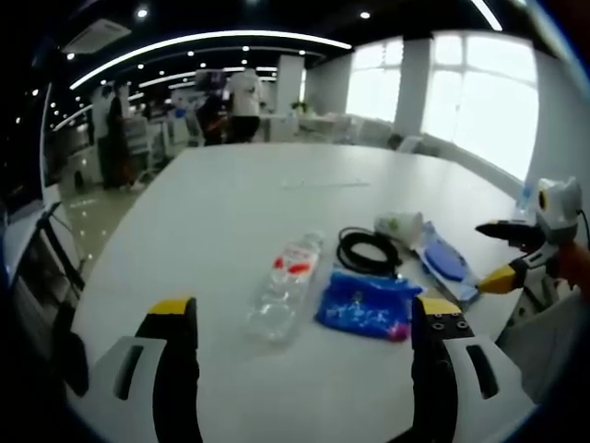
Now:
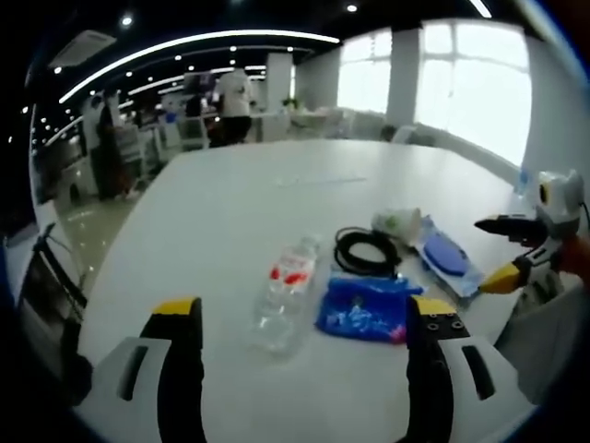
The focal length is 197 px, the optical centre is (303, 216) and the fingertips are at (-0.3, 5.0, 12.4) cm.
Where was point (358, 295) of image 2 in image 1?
[358, 291]
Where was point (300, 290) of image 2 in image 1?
[303, 280]
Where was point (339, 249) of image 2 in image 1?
[342, 247]
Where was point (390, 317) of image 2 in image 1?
[389, 313]
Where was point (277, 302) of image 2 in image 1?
[280, 290]
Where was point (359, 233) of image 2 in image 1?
[362, 233]
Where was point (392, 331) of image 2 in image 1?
[390, 328]
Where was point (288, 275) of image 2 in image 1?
[291, 265]
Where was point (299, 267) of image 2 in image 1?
[303, 258]
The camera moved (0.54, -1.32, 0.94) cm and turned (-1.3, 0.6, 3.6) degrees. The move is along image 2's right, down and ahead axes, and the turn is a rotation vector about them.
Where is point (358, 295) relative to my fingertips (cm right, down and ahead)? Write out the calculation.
Same point in image 1: (358, 291)
Lens distortion: too large to triangulate
Depth by eye ≈ 22.1 cm
Right of the camera ≈ 6.8 cm
Down from the camera ≈ 9.7 cm
From the fingertips = (right, down, depth) - fingertips = (6.8, 9.7, 22.1) - (-0.3, 5.0, 12.4) = (7.1, 4.7, 9.7) cm
Would closing now pinch that exact spot? no
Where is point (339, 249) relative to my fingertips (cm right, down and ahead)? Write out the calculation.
Same point in image 1: (342, 247)
Lens distortion: small
Corrected for the turn = (342, 247) rotated by (1.3, -0.6, -3.6) degrees = (341, 240)
Shift in y = 240 - 249 = -9 px, too small to triangulate
Depth by eye ≈ 31.3 cm
Right of the camera ≈ 6.0 cm
Down from the camera ≈ 5.3 cm
From the fingertips = (right, down, depth) - fingertips = (6.0, 5.3, 31.3) - (-0.3, 5.0, 12.4) = (6.3, 0.3, 18.9) cm
Would closing now pinch that exact spot? no
